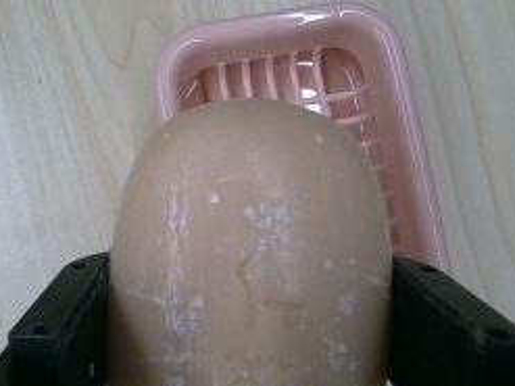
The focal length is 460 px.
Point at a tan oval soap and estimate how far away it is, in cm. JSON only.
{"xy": [249, 305], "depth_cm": 7.2}
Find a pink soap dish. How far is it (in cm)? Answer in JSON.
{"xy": [313, 57], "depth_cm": 15.6}
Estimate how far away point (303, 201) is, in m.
0.075
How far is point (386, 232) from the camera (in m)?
0.085
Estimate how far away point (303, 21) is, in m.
0.150
